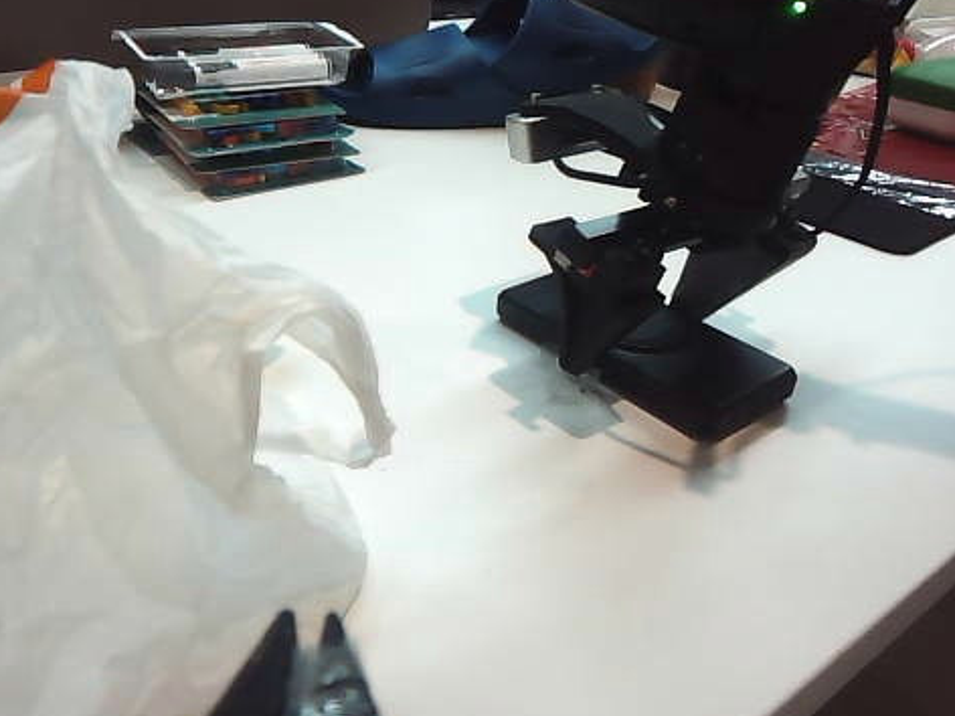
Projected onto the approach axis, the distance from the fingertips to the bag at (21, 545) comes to 11.6 centimeters.
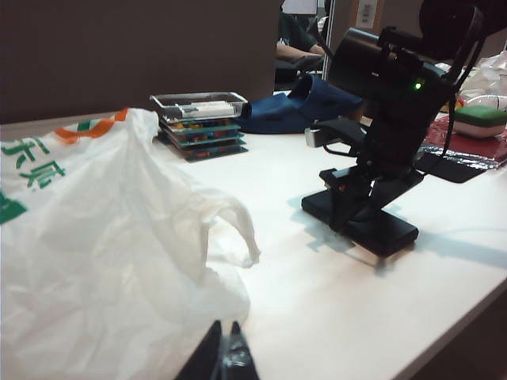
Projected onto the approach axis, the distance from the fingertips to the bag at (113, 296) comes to 11.5 centimeters.
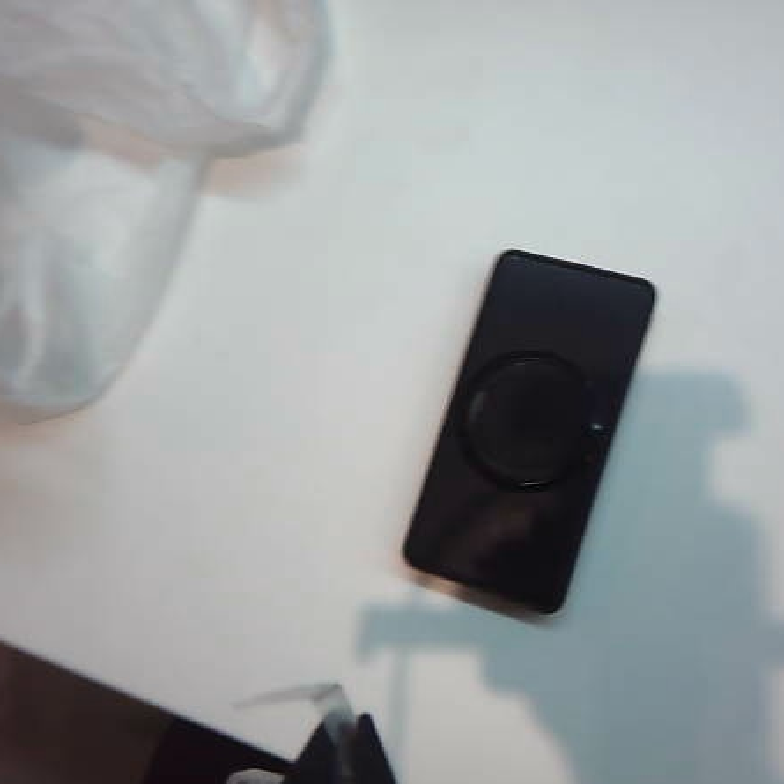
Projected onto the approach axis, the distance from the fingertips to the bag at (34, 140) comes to 35.9 centimeters.
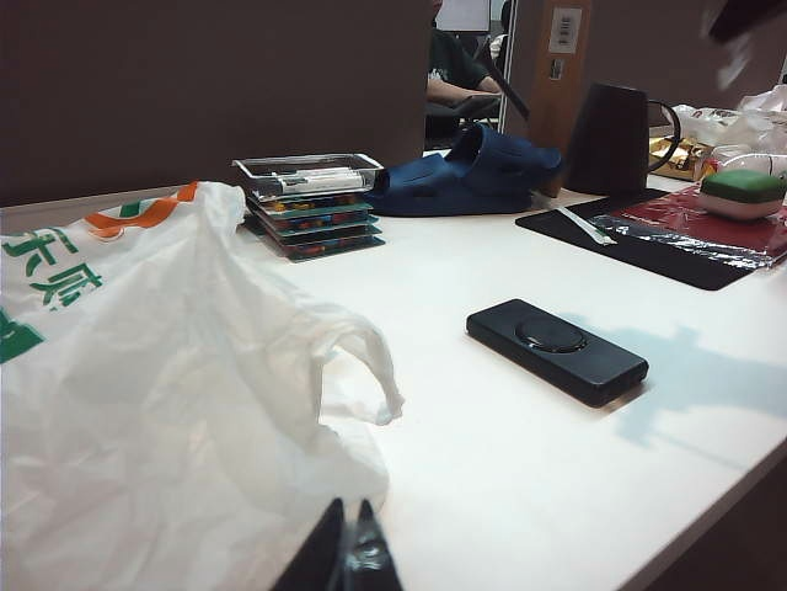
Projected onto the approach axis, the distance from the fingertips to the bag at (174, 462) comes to 11.6 centimeters.
